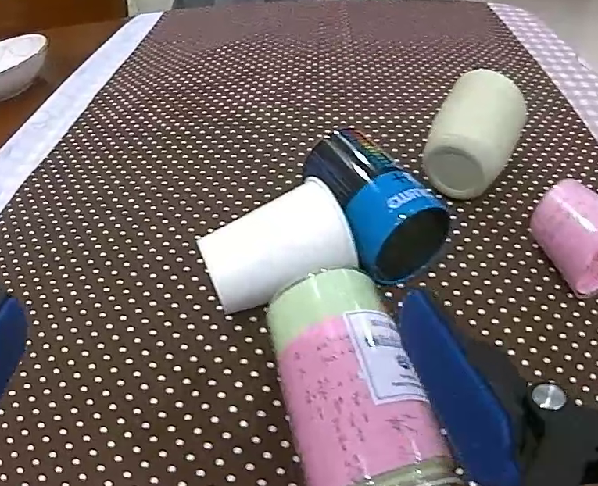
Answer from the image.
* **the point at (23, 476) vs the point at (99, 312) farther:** the point at (99, 312)
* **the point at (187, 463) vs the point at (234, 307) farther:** the point at (234, 307)
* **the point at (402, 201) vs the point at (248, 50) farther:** the point at (248, 50)
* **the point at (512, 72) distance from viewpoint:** 22.0 inches
